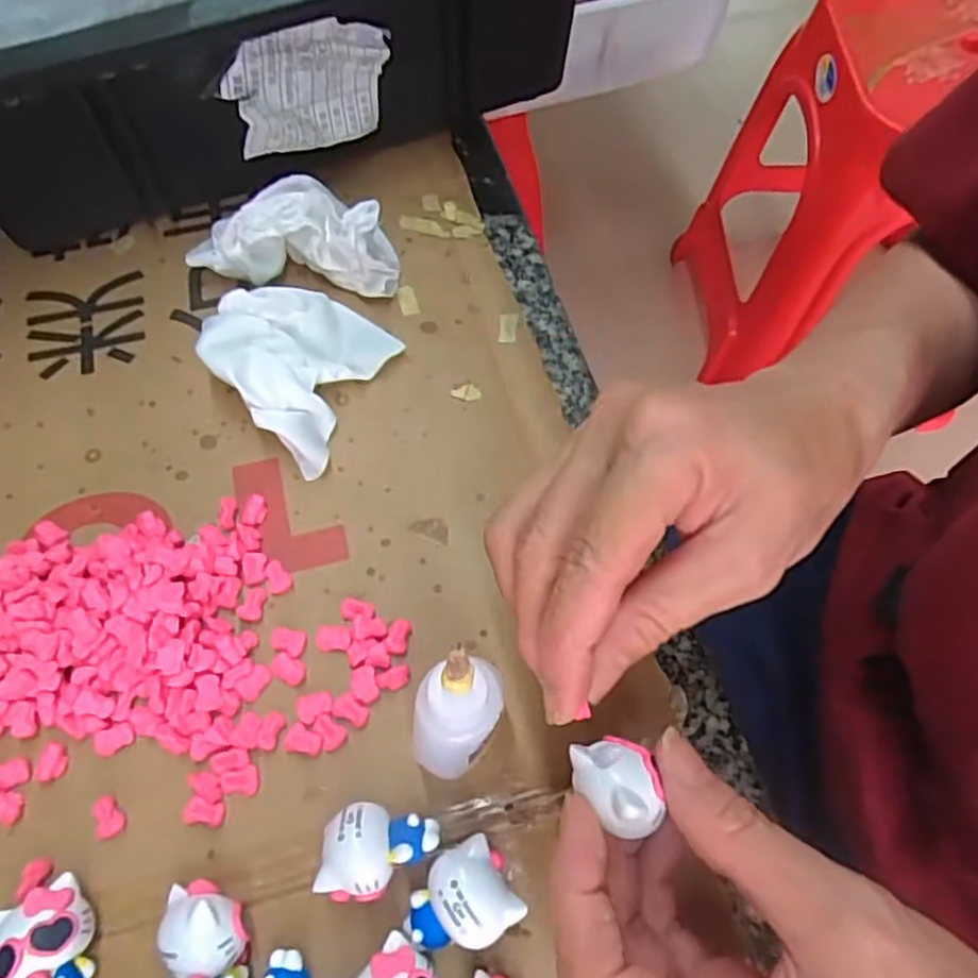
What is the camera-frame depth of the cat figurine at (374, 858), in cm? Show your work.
Opposite edges: (321, 846), (440, 846)
True size across the view ≈ 3.5 cm
Apparent size = 440 - 321 = 119 px
Focal length ≈ 740 px
Distance = focal length · true size / apparent size = 740 · 3.5 / 119 = 21.8 cm
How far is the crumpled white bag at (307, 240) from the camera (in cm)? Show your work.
Opposite edges: (186, 253), (400, 276)
True size across the view ≈ 9.3 cm
Apparent size = √((400 - 186)² + (276 - 253)²) = 215 px
Distance = focal length · true size / apparent size = 740 · 9.3 / 215 = 32.0 cm
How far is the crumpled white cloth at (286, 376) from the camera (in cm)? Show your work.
Opposite edges: (198, 336), (336, 425)
True size across the view ≈ 6.7 cm
Apparent size = √((336 - 198)² + (425 - 336)²) = 164 px
Distance = focal length · true size / apparent size = 740 · 6.7 / 164 = 30.2 cm
